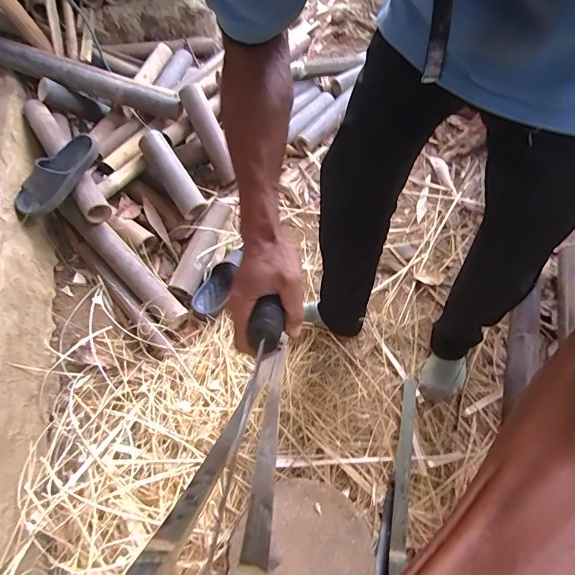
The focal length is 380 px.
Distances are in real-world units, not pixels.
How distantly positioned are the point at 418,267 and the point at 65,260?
1.024 metres

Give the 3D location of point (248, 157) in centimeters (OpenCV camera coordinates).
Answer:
(-4.3, -14.3, 41.9)

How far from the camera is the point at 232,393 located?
0.939m

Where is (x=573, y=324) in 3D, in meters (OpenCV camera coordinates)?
(0.465, 0.060, 0.620)

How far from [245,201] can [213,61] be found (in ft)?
4.357

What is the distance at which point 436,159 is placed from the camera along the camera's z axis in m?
1.256

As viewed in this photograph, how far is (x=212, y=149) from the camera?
125.8 centimetres

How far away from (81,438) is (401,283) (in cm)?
88.3

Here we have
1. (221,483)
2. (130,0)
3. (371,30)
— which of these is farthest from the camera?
(371,30)

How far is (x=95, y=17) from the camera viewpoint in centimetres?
143.6

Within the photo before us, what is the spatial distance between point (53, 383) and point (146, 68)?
115.6 centimetres

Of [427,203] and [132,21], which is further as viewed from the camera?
[132,21]

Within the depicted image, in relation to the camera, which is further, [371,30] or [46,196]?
[371,30]

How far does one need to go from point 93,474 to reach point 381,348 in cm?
71.6

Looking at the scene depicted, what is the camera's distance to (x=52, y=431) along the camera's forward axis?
0.868 meters

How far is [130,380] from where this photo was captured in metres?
0.930

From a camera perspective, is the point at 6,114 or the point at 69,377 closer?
the point at 69,377

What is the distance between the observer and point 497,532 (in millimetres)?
143

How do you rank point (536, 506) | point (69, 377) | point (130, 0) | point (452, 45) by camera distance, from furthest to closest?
point (130, 0) > point (69, 377) > point (452, 45) > point (536, 506)

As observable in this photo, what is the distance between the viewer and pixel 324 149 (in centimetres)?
136.5

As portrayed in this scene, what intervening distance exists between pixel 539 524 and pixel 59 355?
41.30 inches

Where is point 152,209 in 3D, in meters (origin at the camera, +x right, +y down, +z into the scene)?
(-0.413, -0.238, 1.163)

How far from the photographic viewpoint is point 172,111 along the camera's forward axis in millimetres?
1290
